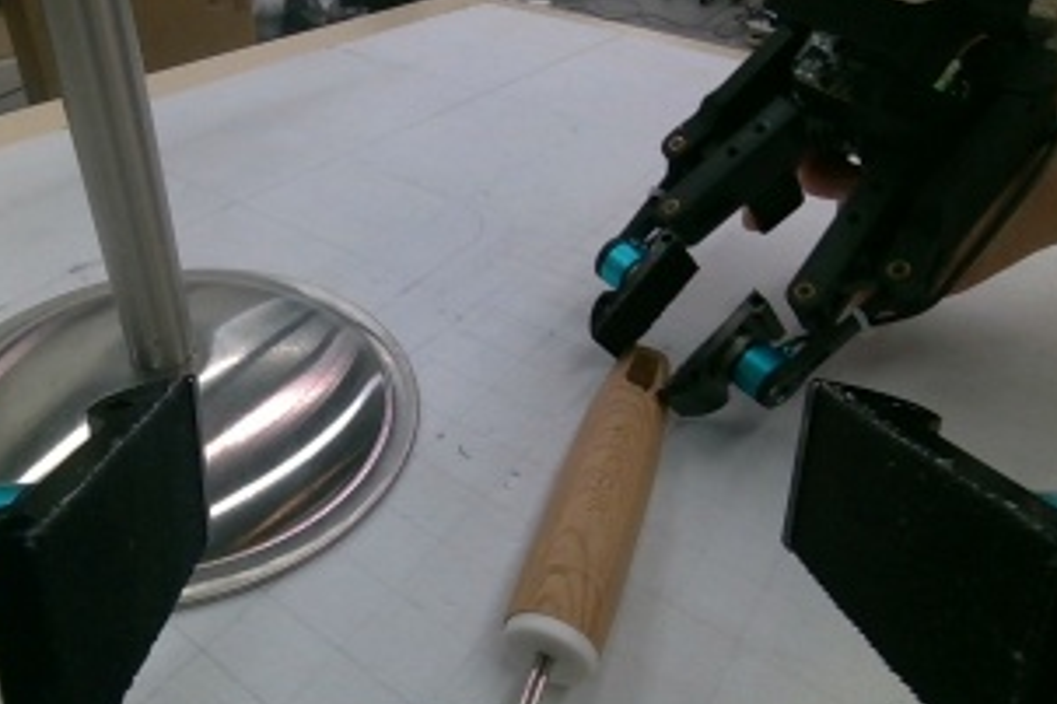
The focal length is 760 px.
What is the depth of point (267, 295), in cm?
27.1
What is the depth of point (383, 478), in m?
0.210
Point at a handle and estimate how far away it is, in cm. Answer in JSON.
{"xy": [568, 583], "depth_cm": 16.3}
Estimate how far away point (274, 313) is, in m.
0.261
